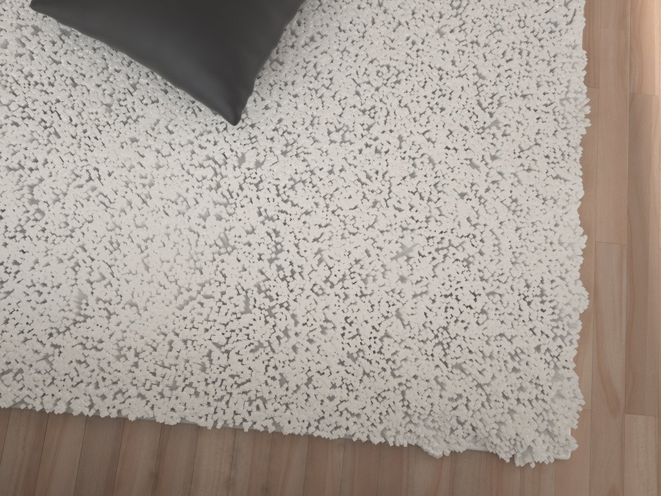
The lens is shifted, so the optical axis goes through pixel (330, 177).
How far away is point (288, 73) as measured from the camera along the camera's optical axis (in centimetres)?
144

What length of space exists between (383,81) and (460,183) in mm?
326

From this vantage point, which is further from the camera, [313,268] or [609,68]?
[609,68]

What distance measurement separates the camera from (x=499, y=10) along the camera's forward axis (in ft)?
4.98

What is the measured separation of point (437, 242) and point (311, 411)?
50 cm

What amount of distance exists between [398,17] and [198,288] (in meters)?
0.85

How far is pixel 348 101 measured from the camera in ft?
4.73

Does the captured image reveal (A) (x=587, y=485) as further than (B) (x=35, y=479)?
Yes

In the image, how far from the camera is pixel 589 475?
1.37 m

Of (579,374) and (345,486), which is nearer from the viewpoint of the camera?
(345,486)

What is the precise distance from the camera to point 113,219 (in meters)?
1.36

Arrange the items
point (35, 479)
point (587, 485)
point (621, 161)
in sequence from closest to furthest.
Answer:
point (35, 479) < point (587, 485) < point (621, 161)

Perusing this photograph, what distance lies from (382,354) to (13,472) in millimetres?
870

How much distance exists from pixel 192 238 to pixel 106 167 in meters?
0.27

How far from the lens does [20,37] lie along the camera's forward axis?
1408mm

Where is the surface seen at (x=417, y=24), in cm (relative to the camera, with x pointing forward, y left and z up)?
(149, -23, 40)

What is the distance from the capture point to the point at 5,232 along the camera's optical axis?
1.34 m

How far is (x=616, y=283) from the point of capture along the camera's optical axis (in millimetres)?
1453

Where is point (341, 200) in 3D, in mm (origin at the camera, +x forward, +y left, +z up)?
(1402, -28, -56)

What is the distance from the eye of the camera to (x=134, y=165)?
4.53 ft

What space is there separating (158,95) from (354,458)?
0.99m

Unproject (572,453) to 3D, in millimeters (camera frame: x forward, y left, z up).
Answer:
(1374, -586, -667)

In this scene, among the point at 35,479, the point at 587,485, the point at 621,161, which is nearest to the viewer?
the point at 35,479
